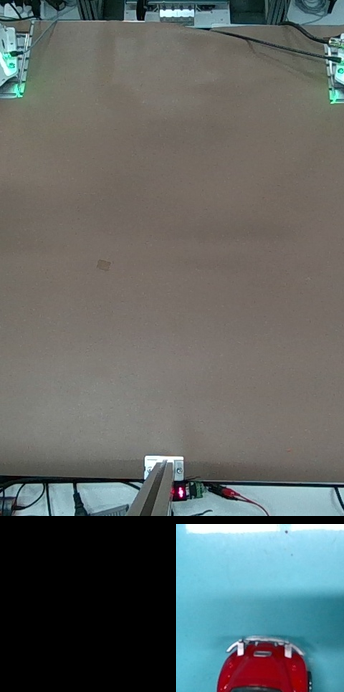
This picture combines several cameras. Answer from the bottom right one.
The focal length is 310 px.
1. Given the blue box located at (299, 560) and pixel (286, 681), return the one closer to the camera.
pixel (286, 681)
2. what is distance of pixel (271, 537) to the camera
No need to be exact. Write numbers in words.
one hundred sixty-five millimetres
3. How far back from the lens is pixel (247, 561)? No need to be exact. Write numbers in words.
one hundred seventy millimetres
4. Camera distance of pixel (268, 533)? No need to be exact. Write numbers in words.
one hundred sixty-five millimetres
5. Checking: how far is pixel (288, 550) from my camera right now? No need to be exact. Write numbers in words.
one hundred sixty-five millimetres
